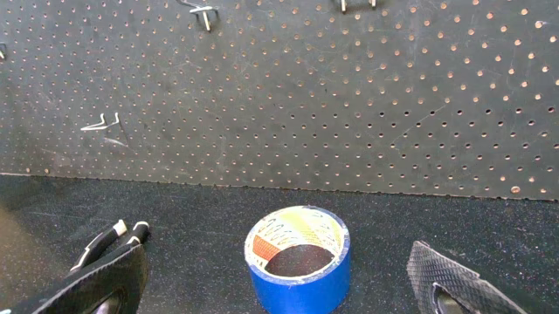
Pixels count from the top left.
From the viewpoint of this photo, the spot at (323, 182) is 38.1 cm away.
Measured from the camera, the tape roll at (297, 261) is 28.1 cm away.
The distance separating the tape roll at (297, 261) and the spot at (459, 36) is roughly 26.2 cm.
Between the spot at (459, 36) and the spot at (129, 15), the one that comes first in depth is the spot at (459, 36).
